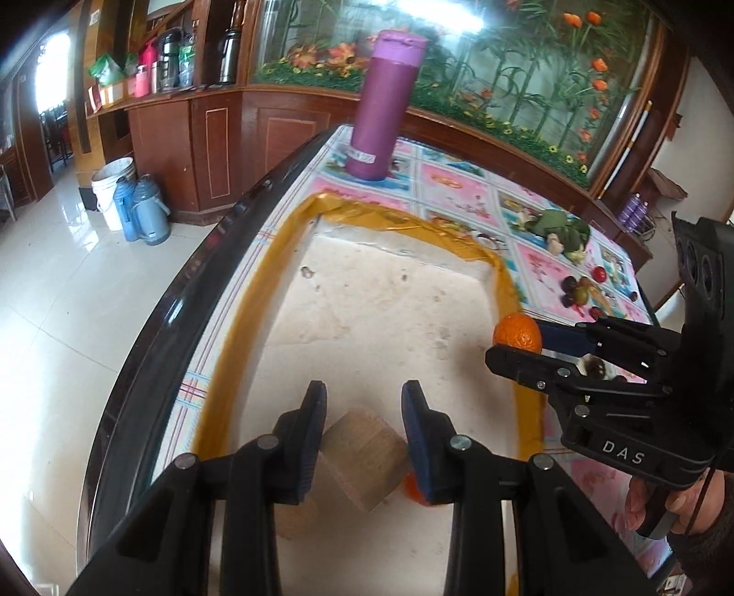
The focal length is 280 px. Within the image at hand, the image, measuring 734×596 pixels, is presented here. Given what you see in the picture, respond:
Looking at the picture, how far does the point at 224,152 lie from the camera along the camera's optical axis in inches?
41.67

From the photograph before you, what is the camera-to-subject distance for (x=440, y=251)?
0.251 metres

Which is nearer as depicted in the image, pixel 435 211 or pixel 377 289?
pixel 377 289

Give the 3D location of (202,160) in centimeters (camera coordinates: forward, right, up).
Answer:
(102.1, -75.6, 73.4)

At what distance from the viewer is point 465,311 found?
0.784 feet

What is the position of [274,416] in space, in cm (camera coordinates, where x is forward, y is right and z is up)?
(15.4, -5.2, -6.0)

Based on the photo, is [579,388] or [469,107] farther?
[469,107]

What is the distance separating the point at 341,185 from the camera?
0.332 metres

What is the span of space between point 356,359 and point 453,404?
2.96 inches

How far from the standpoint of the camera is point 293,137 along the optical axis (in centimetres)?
106.2

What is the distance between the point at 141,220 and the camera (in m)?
1.021

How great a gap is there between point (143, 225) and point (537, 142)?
1972 mm

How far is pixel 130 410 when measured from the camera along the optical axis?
12.8cm

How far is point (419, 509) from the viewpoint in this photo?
0.137 metres

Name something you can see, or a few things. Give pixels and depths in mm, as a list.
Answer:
- tray [367,321]: 211 mm

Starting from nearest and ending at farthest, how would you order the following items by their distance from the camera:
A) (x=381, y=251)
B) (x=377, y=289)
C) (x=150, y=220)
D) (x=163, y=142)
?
(x=377, y=289), (x=381, y=251), (x=163, y=142), (x=150, y=220)

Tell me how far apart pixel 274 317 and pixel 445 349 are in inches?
5.12

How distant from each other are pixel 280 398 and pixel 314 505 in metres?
0.069
